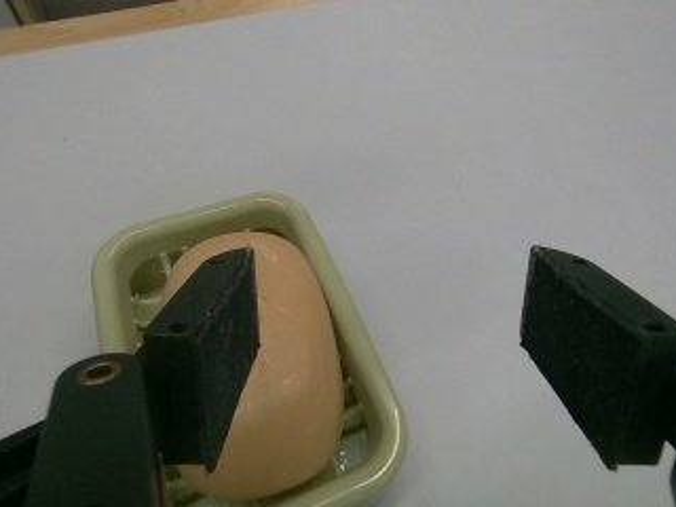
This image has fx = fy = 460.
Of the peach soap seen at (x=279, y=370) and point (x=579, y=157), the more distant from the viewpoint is point (x=579, y=157).
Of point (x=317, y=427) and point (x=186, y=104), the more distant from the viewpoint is point (x=186, y=104).
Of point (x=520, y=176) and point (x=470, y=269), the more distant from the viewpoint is point (x=520, y=176).
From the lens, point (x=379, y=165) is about 25.0 cm away.
